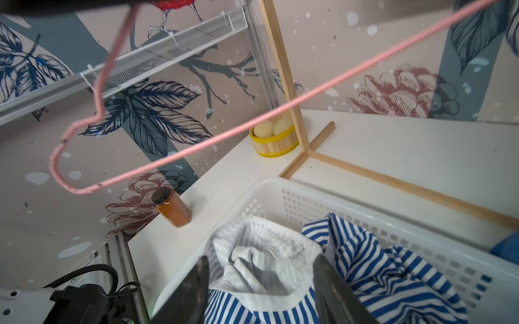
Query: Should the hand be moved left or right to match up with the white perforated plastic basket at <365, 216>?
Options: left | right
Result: right
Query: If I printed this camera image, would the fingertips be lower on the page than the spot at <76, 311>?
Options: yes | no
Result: no
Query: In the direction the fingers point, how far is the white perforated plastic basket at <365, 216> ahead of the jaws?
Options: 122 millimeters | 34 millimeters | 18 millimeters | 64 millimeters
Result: 122 millimeters
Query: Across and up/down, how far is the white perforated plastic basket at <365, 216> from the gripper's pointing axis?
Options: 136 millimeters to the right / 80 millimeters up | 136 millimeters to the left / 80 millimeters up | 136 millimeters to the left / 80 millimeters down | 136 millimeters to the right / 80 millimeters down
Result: 136 millimeters to the right / 80 millimeters down
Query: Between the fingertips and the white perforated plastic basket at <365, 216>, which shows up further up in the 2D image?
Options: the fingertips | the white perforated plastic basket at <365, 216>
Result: the white perforated plastic basket at <365, 216>
